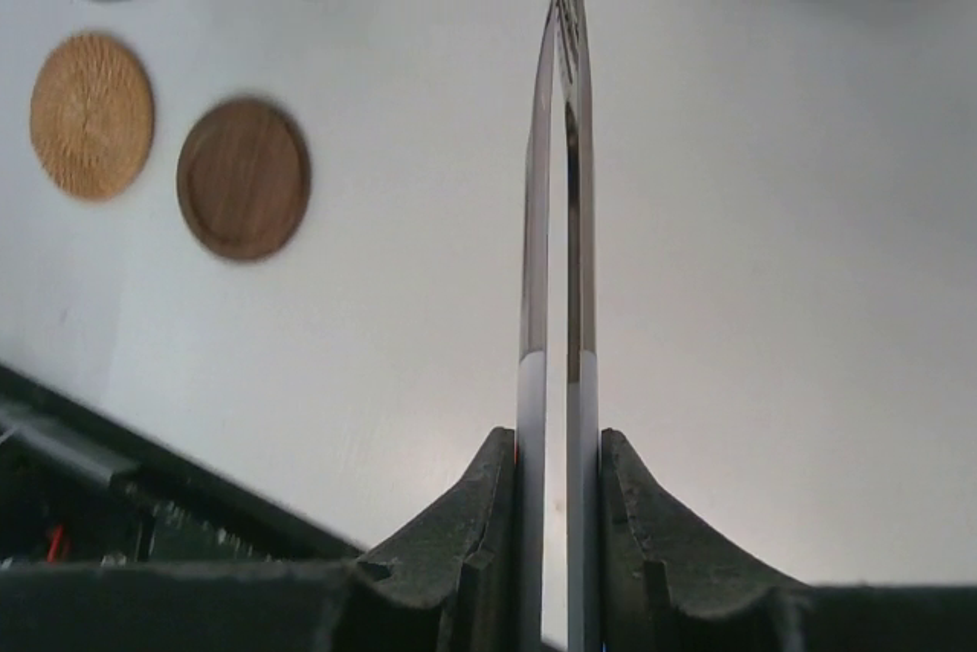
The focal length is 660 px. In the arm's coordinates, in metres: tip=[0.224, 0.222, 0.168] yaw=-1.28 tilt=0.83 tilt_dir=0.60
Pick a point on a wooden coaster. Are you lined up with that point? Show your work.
Wooden coaster: pixel (241, 167)
Where the gripper would land, going straight down: (678, 366)
Gap right in the image ≈ -0.243 m
Gap up in the image ≈ 0.104 m
Image right, in the arm's axes = (cos(yaw), sin(yaw)) = (cos(-1.28), sin(-1.28)) = (0.287, -0.958)
Image up, in the arm's axes = (-sin(yaw), cos(yaw)) = (0.958, 0.287)
Move = gap right · image right + gap up · image up = -0.243 · (0.287, -0.958) + 0.104 · (0.958, 0.287) = (0.030, 0.263) m
Goal = tip + move = (0.224, 0.222) + (0.030, 0.263) = (0.254, 0.485) m
Distance to move = √(0.030² + 0.263²) = 0.265 m
Lined up (within 0.02 m)? 0.265 ≥ 0.02, so no
